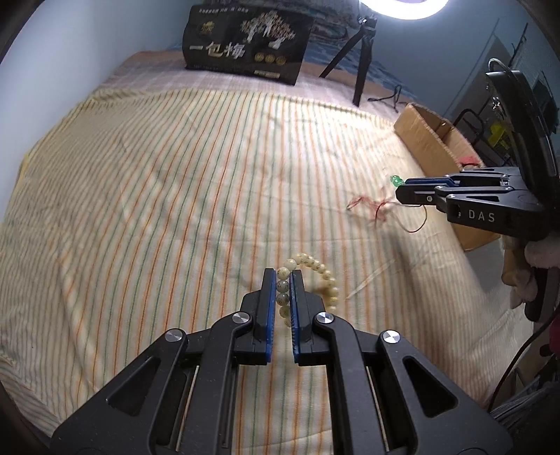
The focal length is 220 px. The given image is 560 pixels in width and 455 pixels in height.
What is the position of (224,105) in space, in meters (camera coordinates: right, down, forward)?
(-0.075, -0.155, 0.255)

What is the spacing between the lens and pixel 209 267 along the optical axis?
146mm

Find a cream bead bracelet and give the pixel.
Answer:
(326, 277)

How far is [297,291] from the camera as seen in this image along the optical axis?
0.323ft

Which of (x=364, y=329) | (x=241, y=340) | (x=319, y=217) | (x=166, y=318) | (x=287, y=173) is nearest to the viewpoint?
(x=241, y=340)

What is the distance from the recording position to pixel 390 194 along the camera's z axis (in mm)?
228

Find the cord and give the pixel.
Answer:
(371,207)

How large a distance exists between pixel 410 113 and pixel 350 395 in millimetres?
376

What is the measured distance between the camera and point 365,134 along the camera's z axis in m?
0.290

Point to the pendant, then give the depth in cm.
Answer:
(396, 181), 19.0 cm

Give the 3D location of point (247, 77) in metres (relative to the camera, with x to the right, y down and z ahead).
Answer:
(-0.061, -0.260, 0.327)

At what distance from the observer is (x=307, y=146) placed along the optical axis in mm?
242

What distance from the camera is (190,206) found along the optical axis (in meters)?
0.167

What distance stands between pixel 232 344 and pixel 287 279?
58mm

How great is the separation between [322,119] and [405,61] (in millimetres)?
1768

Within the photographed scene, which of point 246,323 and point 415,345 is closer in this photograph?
point 246,323

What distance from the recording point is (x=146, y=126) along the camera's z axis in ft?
0.673

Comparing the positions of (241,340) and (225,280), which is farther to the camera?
(225,280)

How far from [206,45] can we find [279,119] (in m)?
0.235

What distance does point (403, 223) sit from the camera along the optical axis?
0.209 meters
